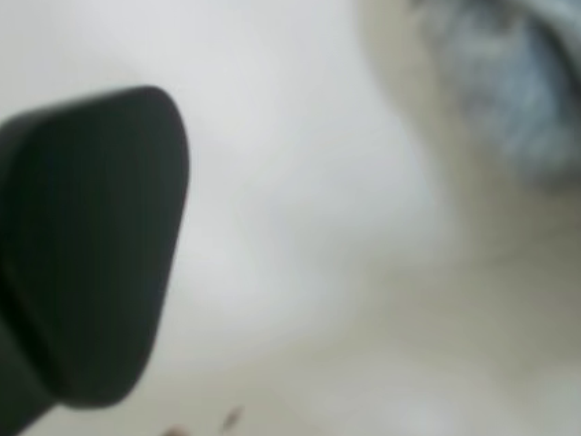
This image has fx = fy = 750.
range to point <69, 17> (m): 0.16
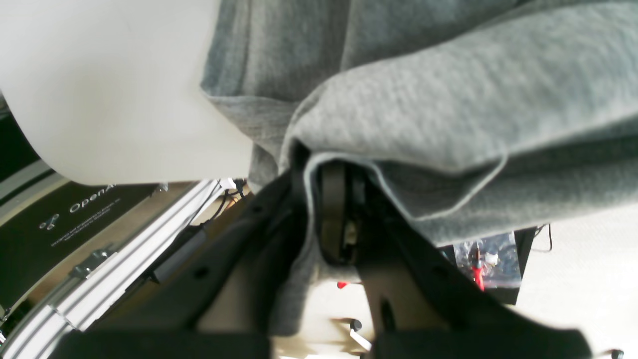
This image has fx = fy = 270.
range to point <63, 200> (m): 0.83
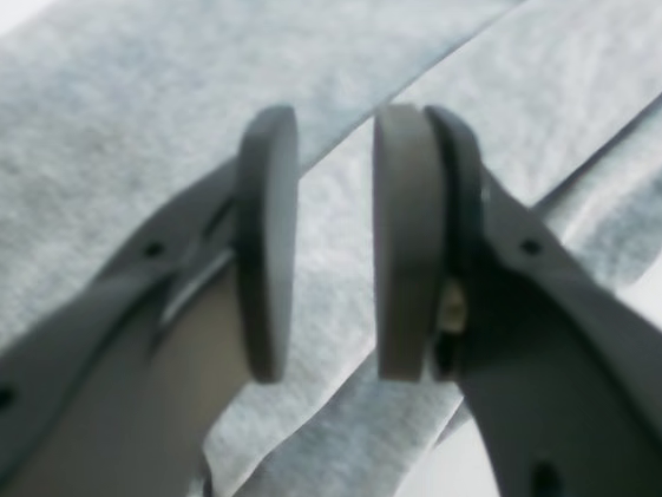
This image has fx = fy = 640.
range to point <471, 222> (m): 0.09
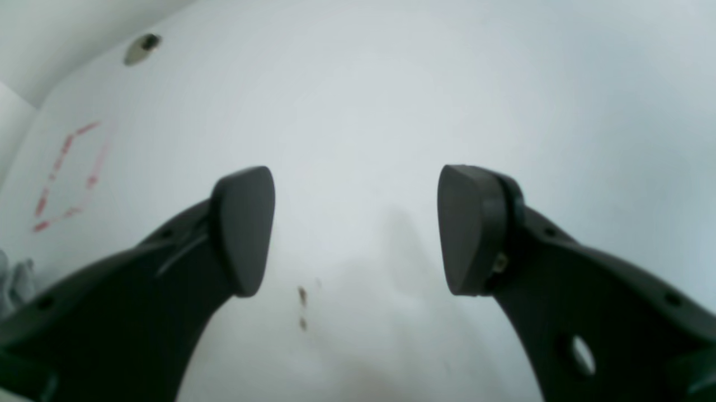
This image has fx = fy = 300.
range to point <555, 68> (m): 0.19
